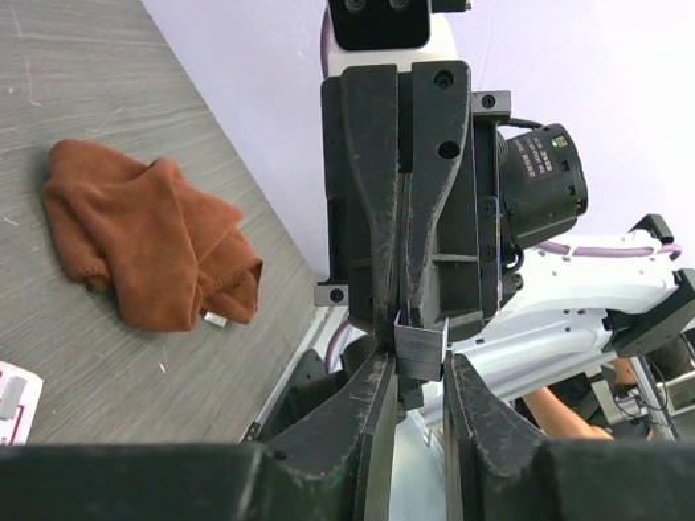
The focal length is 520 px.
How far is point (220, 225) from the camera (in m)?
0.455
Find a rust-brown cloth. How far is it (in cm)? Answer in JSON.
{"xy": [137, 232], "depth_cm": 39.6}
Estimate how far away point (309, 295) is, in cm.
71.4
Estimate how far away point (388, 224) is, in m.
0.157
